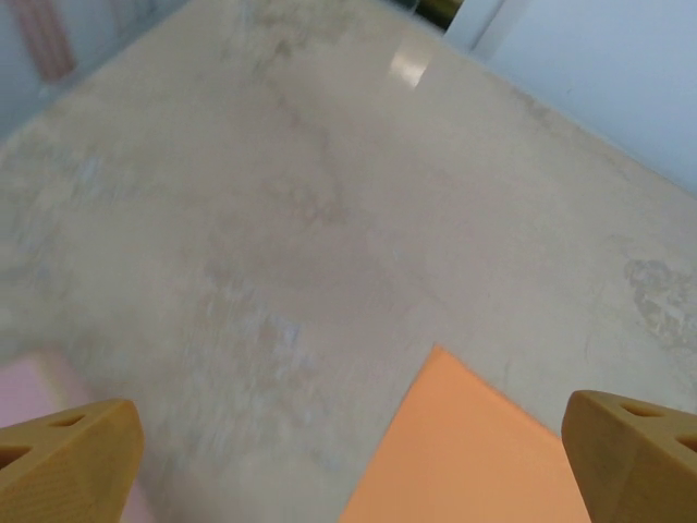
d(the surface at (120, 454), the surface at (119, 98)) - 29 centimetres
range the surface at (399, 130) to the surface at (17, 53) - 29 centimetres
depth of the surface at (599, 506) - 8 centimetres
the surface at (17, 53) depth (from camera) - 29 centimetres
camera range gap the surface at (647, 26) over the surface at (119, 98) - 12 centimetres
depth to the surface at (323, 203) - 32 centimetres
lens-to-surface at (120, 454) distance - 9 centimetres
